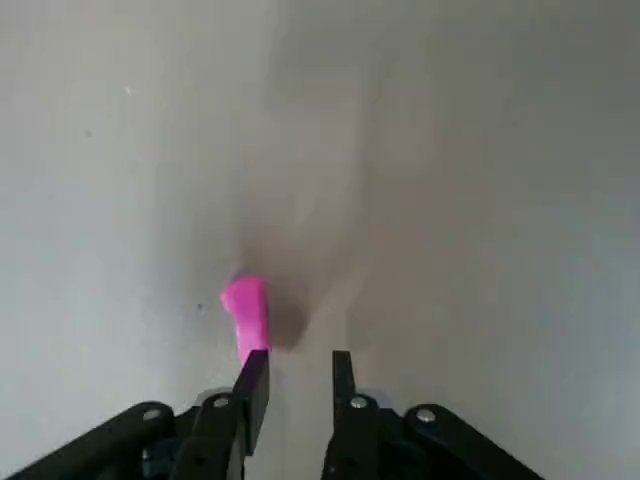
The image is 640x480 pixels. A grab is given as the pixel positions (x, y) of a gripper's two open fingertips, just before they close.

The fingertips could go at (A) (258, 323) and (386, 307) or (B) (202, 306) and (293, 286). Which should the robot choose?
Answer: B

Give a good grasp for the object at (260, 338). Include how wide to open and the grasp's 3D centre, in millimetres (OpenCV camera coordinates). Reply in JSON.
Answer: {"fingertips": [[207, 316], [292, 307]], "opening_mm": 38, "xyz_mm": [-32, 30, 172]}

